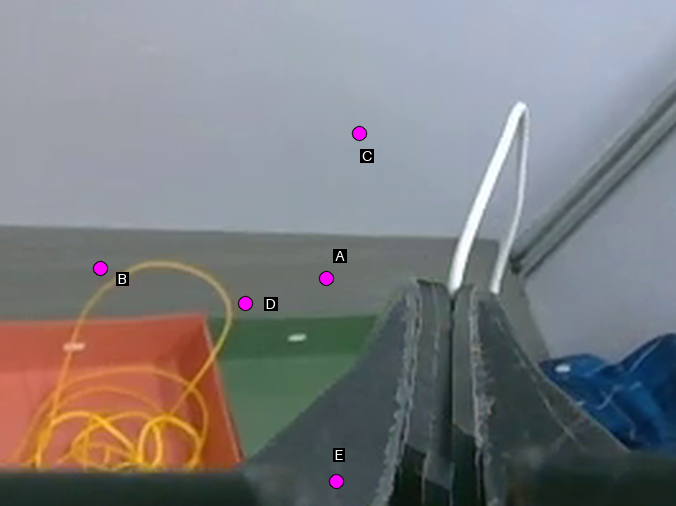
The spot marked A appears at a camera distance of 96 cm.
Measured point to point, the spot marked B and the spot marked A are 21 cm apart.
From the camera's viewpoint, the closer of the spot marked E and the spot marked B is the spot marked E.
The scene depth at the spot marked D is 90 cm.
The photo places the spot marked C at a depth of 88 cm.
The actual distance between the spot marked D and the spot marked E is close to 83 cm.
